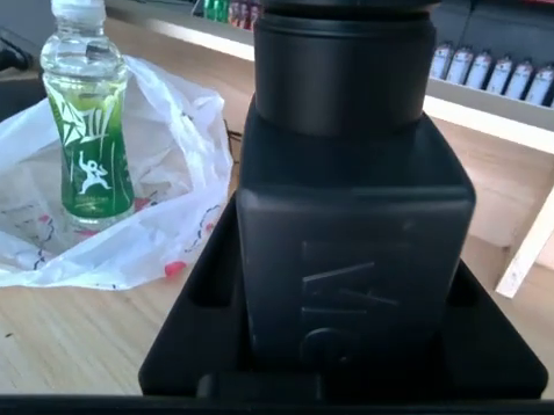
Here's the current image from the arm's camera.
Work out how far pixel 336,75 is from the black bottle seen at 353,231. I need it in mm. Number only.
25

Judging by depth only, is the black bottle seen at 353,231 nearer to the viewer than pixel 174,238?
Yes.

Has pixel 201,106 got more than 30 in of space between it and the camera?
No.

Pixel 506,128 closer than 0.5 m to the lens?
Yes.

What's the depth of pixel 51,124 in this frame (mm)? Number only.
446

